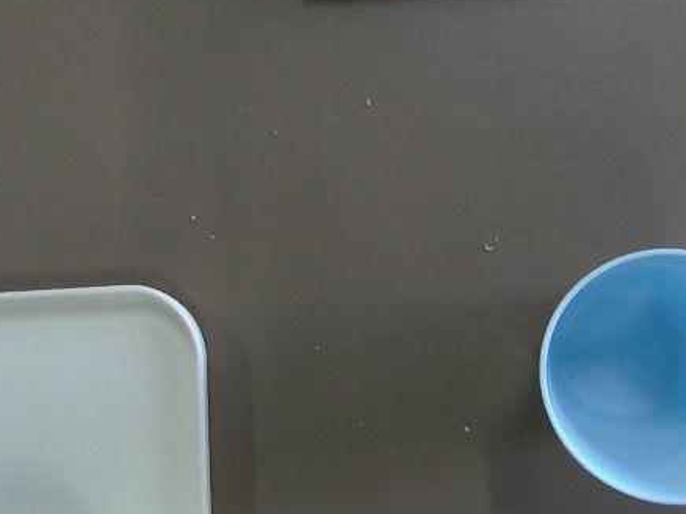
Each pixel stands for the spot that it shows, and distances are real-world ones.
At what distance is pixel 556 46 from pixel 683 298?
0.12m

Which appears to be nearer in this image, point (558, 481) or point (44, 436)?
point (558, 481)

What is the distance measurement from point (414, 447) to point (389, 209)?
10.3cm

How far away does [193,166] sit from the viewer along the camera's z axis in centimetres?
33.8

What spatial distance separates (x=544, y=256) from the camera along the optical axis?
1.001ft

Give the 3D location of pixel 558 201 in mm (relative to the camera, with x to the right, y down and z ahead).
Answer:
(92, -24, 305)

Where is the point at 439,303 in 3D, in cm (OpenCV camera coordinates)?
(4.2, 2.0, 31.3)

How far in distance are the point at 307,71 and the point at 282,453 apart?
0.562 feet

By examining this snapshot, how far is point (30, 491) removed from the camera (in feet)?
1.13

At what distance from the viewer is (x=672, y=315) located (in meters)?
0.28

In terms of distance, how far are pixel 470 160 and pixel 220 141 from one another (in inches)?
4.55

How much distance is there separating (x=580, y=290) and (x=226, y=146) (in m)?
0.18

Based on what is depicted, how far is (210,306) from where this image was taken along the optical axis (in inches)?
13.11

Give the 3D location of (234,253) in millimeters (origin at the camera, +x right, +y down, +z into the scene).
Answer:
(-49, -2, 332)

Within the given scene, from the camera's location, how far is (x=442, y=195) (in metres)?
0.32

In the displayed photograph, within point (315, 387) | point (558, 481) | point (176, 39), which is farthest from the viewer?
point (176, 39)

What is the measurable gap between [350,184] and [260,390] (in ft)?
0.33

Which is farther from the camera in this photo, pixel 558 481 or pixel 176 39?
pixel 176 39

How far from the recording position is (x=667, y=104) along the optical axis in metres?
0.30

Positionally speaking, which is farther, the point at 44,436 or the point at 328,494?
the point at 44,436

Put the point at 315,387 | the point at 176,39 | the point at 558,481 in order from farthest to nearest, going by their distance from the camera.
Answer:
the point at 176,39 → the point at 315,387 → the point at 558,481

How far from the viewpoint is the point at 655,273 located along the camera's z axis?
0.817ft

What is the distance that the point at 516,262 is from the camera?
0.31 metres
